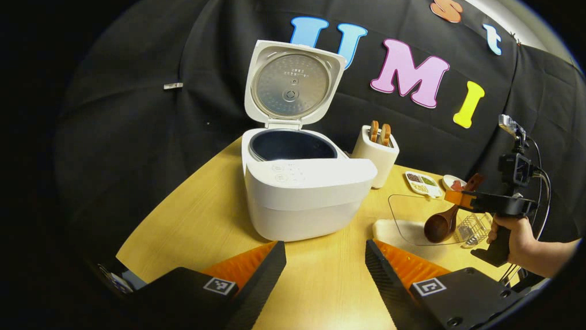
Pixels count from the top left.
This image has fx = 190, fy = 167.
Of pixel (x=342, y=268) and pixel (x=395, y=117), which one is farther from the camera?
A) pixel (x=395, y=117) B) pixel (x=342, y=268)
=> A
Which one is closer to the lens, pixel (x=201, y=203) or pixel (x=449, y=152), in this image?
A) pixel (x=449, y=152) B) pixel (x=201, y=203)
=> B
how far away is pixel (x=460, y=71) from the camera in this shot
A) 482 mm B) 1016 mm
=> A
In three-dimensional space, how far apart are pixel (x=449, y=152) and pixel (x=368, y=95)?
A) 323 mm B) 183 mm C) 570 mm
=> C
